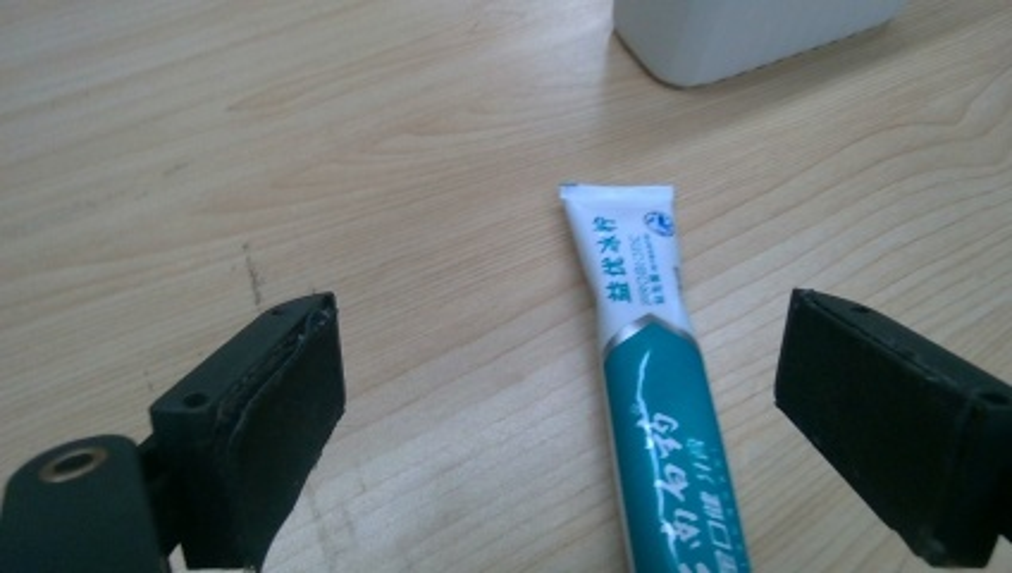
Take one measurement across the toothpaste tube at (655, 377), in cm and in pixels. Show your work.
Physical size ≈ 3.2 cm
Edges: (606, 387), (703, 369)
Size in pixels = sqrt((703 - 606)^2 + (387 - 369)^2) = 99 px
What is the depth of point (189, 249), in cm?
20.9
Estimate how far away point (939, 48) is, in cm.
25.5
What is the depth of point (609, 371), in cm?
16.5
